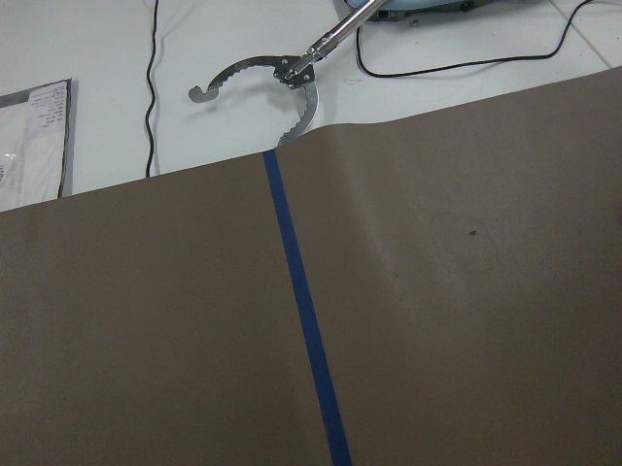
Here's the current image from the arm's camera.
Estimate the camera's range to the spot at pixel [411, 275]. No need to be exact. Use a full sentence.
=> In camera coordinates, the spot at pixel [411, 275] has a depth of 12 in.
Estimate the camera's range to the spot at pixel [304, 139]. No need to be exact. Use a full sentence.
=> In camera coordinates, the spot at pixel [304, 139] has a depth of 14 in.
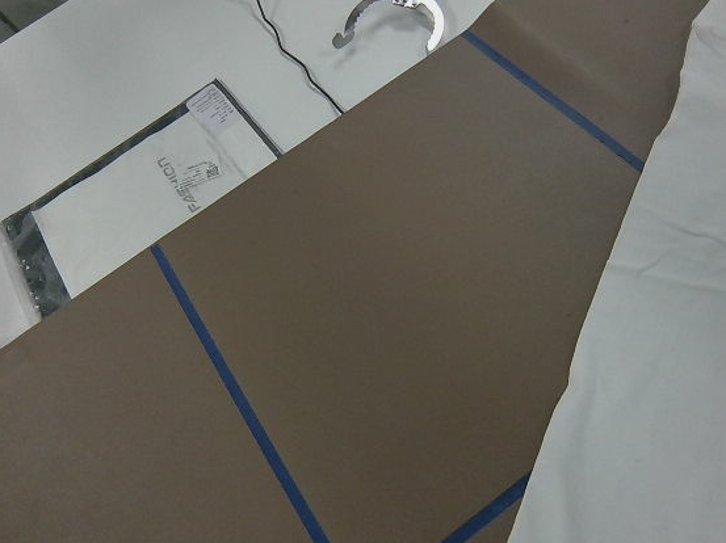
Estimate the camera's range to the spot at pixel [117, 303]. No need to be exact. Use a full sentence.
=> In camera coordinates, the spot at pixel [117, 303] has a depth of 24 in.
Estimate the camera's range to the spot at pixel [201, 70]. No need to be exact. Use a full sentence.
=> In camera coordinates, the spot at pixel [201, 70] has a depth of 35 in.
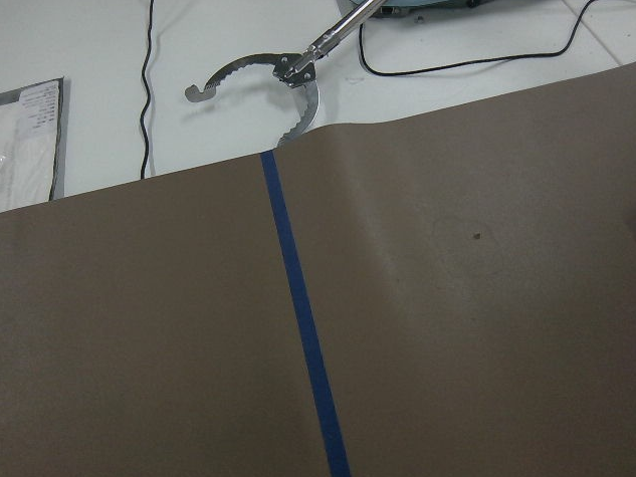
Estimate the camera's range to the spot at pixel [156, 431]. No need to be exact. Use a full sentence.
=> In camera coordinates, the spot at pixel [156, 431] has a depth of 10 in.
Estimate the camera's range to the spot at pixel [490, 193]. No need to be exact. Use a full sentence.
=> In camera coordinates, the spot at pixel [490, 193] has a depth of 13 in.
